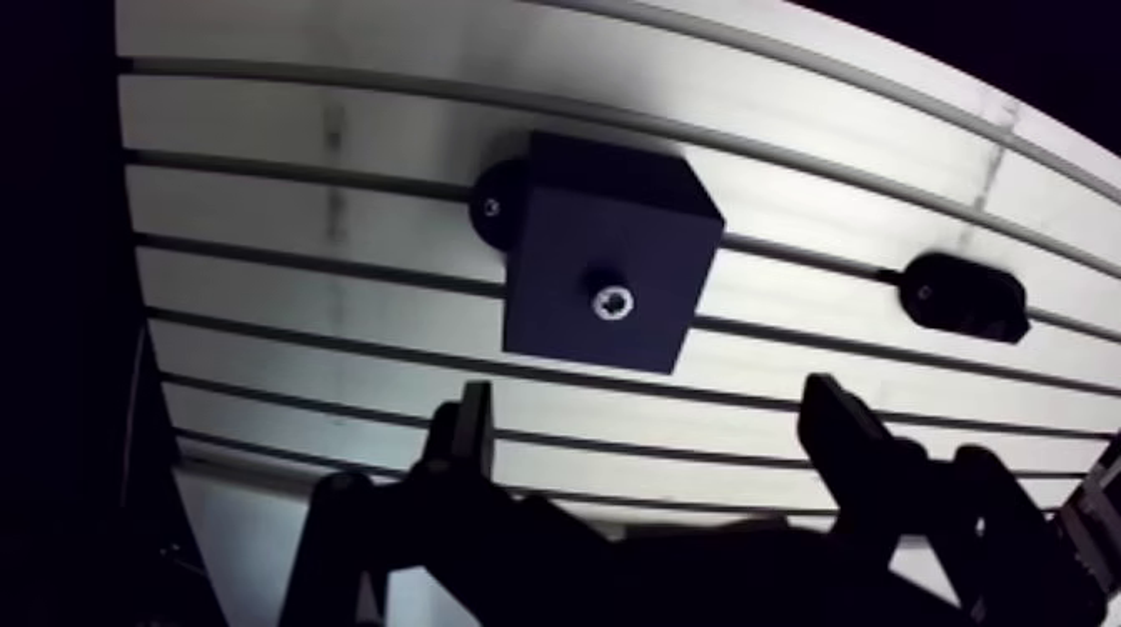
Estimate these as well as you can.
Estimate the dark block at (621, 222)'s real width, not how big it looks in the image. Around 7.4cm across.
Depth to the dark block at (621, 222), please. About 23.2cm.
